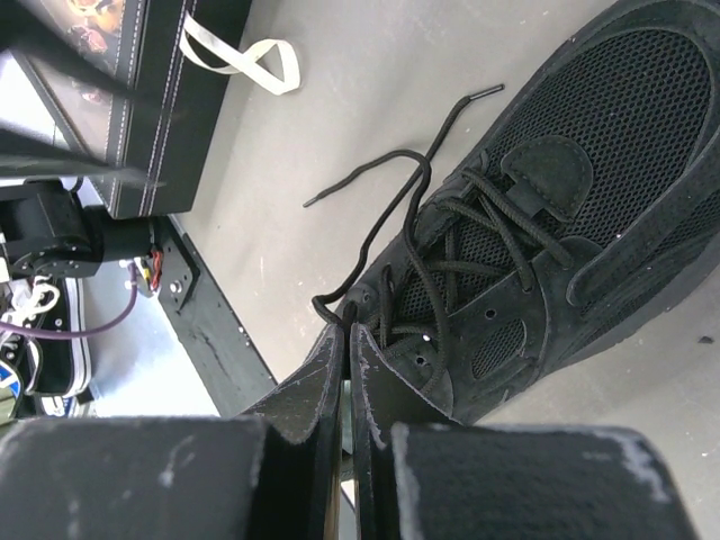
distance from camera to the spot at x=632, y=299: 16.3 centimeters
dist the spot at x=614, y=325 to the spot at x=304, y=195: 23.0 centimeters
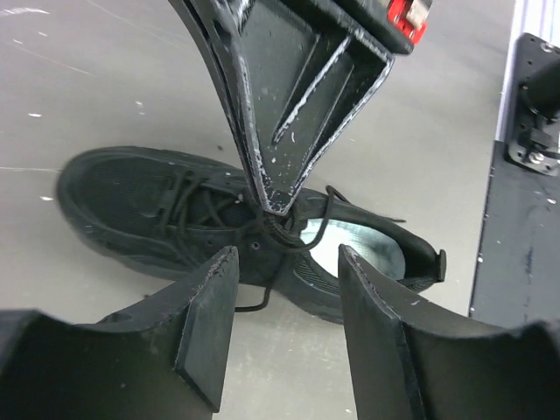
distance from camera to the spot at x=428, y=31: 42.6 centimeters
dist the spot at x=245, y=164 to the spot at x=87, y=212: 14.1 centimeters
